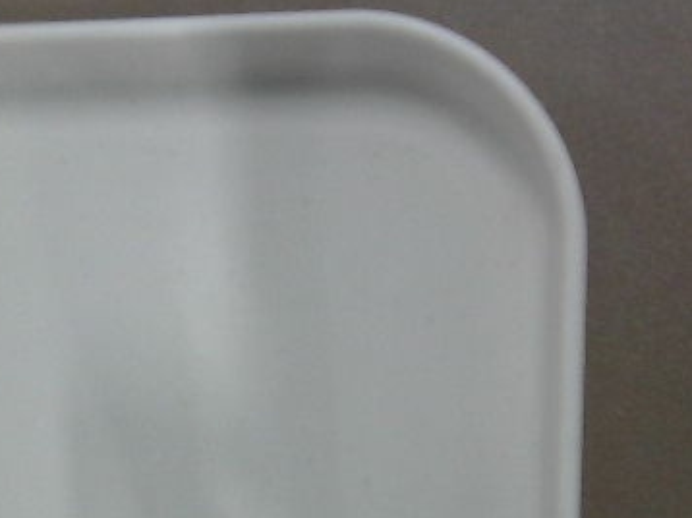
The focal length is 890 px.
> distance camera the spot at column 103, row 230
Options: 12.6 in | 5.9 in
5.9 in
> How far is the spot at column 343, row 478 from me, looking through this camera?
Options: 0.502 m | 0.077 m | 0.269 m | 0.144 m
0.144 m
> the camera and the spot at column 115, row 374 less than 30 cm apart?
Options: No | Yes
Yes
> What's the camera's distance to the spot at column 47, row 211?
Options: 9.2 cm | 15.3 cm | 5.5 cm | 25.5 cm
15.3 cm
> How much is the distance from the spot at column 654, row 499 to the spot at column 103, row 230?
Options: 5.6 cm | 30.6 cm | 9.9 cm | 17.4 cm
9.9 cm
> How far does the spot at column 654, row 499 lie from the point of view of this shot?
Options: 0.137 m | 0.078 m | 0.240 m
0.137 m
